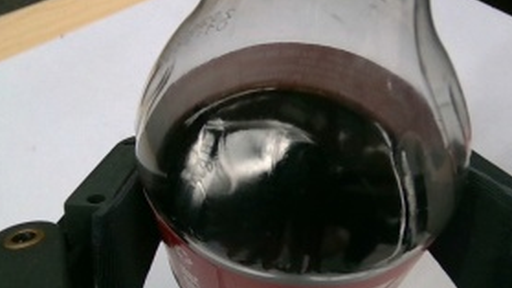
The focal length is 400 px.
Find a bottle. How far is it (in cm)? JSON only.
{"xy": [303, 121], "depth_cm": 6.6}
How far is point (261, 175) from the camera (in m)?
0.066
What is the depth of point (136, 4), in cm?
40.9
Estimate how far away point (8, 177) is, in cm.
27.4
